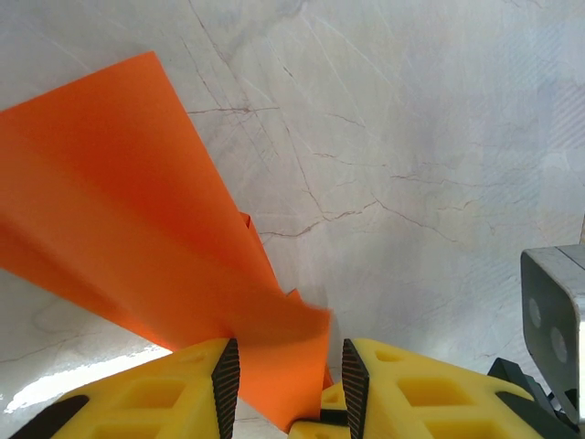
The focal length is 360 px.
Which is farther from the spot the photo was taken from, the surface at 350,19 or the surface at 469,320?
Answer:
the surface at 469,320
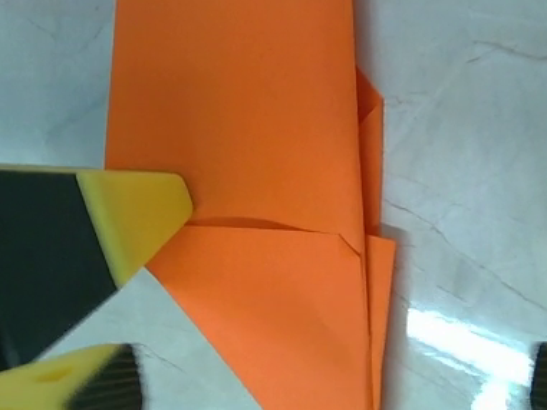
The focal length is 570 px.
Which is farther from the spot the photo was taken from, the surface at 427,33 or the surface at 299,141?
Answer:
the surface at 299,141
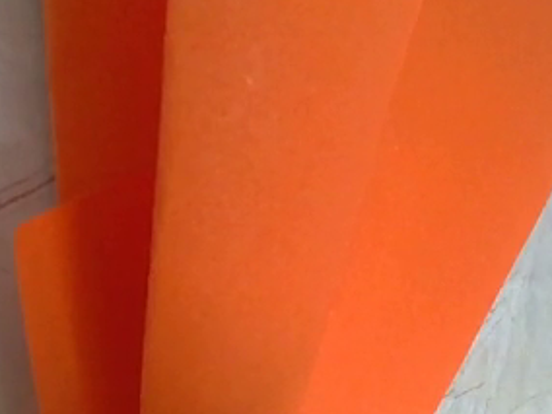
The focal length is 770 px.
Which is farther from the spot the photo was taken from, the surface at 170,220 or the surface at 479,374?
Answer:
the surface at 479,374
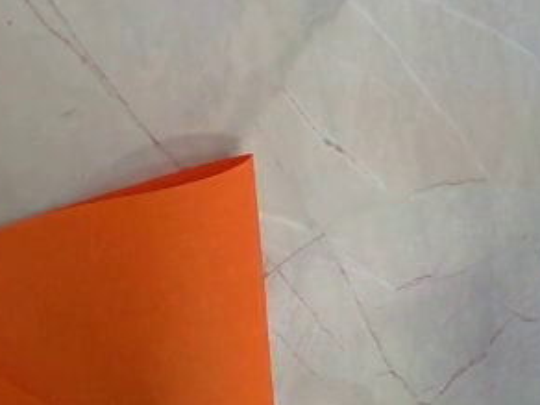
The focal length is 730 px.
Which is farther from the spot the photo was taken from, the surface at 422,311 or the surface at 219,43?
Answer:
the surface at 422,311
